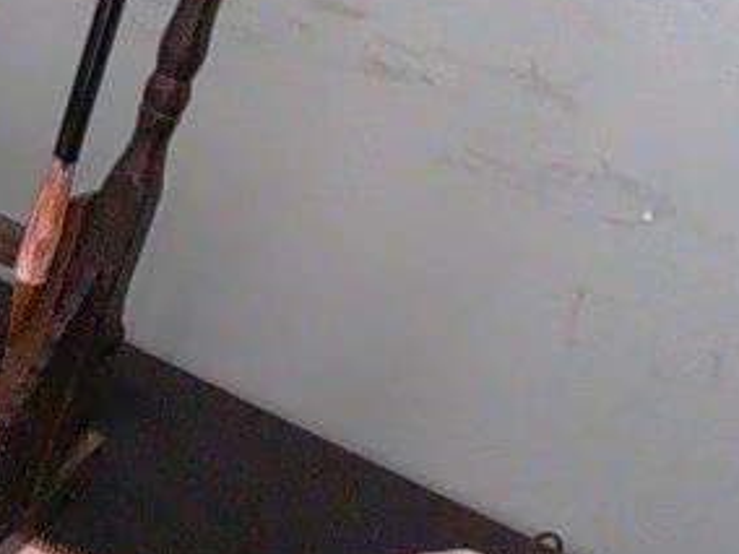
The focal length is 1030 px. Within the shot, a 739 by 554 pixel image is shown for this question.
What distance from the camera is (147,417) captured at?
43.6 centimetres

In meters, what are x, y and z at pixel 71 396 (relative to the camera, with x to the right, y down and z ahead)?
(-0.091, 0.037, 0.307)

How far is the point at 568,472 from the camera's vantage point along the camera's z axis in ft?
1.53

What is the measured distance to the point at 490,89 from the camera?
424 millimetres

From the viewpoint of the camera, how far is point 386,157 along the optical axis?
440mm

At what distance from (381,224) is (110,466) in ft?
0.51

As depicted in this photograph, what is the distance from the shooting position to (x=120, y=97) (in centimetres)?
45.7

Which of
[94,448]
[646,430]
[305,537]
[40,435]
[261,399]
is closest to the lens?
[40,435]

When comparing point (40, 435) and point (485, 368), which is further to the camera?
point (485, 368)

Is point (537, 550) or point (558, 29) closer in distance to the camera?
point (558, 29)

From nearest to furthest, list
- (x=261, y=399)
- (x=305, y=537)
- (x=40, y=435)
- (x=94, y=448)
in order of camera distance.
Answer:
(x=40, y=435) → (x=94, y=448) → (x=305, y=537) → (x=261, y=399)

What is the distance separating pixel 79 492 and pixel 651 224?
0.820 ft

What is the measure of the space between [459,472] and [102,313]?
23.0 cm

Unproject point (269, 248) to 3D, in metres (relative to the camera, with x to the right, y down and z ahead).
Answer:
(-0.046, -0.013, 0.463)

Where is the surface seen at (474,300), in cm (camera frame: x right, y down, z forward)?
(4.5, 1.1, 45.1)

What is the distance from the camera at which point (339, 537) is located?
1.355 ft

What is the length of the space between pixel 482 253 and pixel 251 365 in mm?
122

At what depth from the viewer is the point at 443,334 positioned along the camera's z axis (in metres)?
0.46

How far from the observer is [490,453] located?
0.47 metres

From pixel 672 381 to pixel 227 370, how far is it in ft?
0.66

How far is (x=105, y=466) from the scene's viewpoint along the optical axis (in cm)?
39.3

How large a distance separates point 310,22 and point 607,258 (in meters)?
0.16
